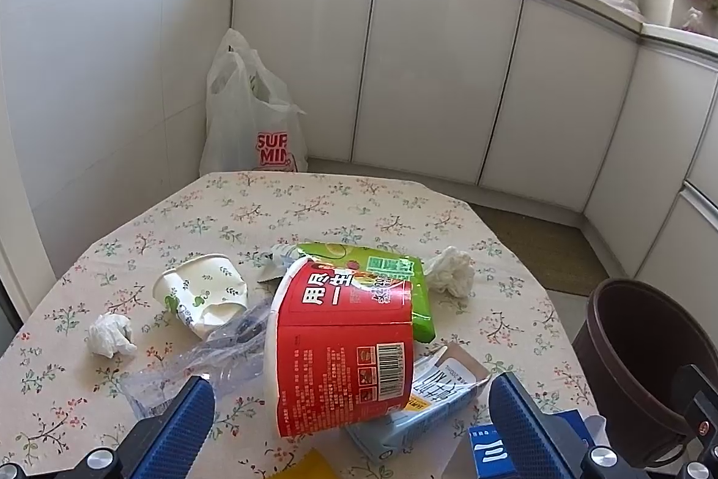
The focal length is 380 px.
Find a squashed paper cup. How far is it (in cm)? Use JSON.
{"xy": [203, 294], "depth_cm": 33.7}
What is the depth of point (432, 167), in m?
1.098
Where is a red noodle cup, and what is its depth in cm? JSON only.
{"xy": [340, 346], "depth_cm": 21.6}
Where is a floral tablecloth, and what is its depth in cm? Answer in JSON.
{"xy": [249, 205], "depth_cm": 52.6}
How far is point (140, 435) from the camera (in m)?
0.077
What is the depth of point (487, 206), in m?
1.165
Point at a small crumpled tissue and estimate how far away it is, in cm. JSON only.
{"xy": [112, 334], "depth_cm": 28.5}
